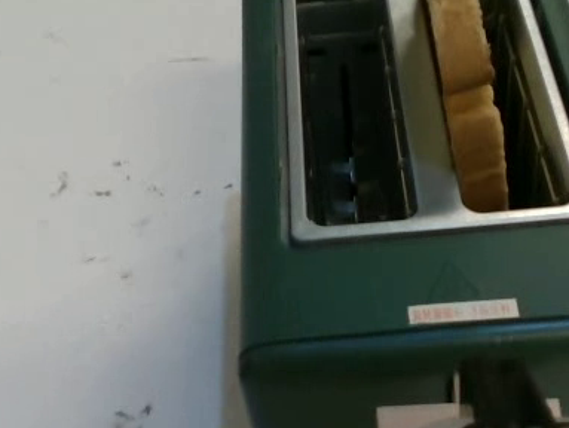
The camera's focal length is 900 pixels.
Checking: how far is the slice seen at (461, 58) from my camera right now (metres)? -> Roughly 0.260 metres from the viewpoint.
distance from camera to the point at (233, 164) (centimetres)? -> Approximately 50.2 centimetres.
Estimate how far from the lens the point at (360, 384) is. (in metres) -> It's roughly 0.238 metres from the lens.
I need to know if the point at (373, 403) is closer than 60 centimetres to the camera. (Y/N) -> Y.
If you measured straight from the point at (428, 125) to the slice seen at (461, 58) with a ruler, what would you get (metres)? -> Around 0.030 metres.
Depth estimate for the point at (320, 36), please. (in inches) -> 13.6 inches from the camera.
